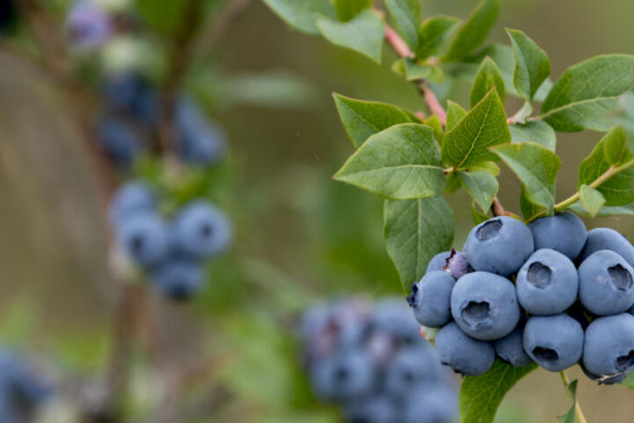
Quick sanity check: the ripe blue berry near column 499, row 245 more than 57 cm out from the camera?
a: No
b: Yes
a: No
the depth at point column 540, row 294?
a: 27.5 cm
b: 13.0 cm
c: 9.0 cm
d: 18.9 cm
a: 27.5 cm
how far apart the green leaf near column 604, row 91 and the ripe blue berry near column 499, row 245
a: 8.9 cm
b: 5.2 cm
b: 5.2 cm
